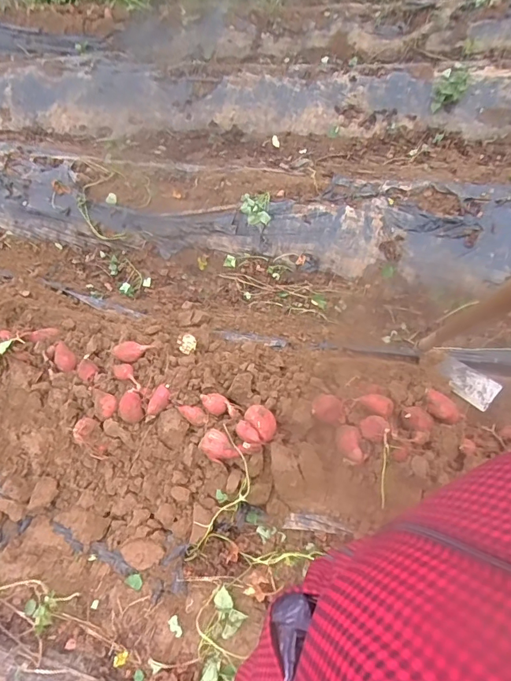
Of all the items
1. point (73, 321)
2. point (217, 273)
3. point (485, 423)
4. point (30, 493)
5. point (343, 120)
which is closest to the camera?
point (485, 423)

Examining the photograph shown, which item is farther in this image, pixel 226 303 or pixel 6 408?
pixel 226 303

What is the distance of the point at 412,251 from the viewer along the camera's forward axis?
1.837 m

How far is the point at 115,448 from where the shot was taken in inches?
58.19

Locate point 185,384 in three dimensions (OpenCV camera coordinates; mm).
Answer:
(-234, 147, 1466)

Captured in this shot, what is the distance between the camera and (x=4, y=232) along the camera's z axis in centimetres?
236.4

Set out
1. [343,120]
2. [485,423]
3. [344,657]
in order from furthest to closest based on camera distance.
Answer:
[343,120] → [485,423] → [344,657]

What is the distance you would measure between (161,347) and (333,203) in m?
0.999

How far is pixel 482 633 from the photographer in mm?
195

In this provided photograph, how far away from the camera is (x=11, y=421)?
1582 millimetres

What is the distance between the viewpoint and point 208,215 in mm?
2058

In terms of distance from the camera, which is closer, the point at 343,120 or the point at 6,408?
the point at 6,408

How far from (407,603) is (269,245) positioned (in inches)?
72.92

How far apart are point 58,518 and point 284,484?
2.555 feet

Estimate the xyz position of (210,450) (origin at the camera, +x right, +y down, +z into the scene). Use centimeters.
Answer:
(-13.5, 33.3, 133.3)

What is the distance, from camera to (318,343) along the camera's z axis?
1700 mm

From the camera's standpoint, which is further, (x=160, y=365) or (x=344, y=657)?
(x=160, y=365)

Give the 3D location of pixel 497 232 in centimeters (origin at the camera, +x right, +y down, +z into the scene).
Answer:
(97.0, -43.4, 176.3)

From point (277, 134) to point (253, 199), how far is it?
84.9cm

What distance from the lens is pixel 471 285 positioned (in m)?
1.751

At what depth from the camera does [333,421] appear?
4.494 feet

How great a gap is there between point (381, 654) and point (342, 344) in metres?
1.526

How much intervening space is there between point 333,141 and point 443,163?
1.979ft
